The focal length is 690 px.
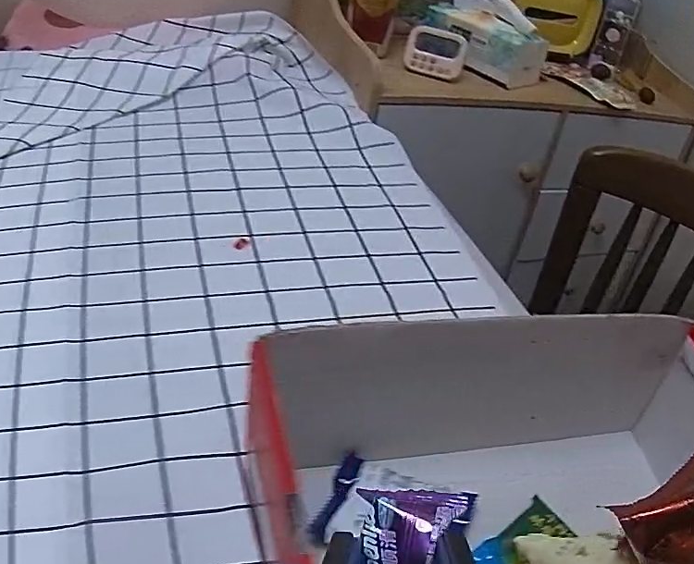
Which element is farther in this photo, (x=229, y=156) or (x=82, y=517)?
(x=229, y=156)

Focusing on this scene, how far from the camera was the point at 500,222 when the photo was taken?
1.04 metres

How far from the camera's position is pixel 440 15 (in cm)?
95.1

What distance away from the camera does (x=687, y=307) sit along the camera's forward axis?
973mm

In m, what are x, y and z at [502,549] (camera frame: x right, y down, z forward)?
(0.083, 0.142, 0.343)

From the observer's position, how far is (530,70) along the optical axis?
3.089ft

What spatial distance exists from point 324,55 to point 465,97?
0.21 meters

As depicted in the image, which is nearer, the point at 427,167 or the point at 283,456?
the point at 283,456

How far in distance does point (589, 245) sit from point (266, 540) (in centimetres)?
82.0

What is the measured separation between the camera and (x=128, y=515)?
1.213 feet

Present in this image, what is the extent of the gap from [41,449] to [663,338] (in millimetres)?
404

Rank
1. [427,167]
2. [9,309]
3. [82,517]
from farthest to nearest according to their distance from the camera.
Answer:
[427,167], [9,309], [82,517]

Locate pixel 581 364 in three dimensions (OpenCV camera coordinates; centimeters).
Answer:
(14.7, 5.0, 41.4)

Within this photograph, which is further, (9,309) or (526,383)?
(9,309)

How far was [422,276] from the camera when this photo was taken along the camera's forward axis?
1.934 feet

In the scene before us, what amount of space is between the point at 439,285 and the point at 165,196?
269 millimetres

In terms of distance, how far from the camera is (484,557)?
33.1cm

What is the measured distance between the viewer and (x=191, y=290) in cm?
53.5

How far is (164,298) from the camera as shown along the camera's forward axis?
0.52 meters

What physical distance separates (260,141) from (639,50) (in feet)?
2.50

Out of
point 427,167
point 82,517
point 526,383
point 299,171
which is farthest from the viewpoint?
point 427,167

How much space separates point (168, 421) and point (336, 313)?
16.3 centimetres

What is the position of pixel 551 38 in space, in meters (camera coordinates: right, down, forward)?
(0.326, -0.409, 1.056)
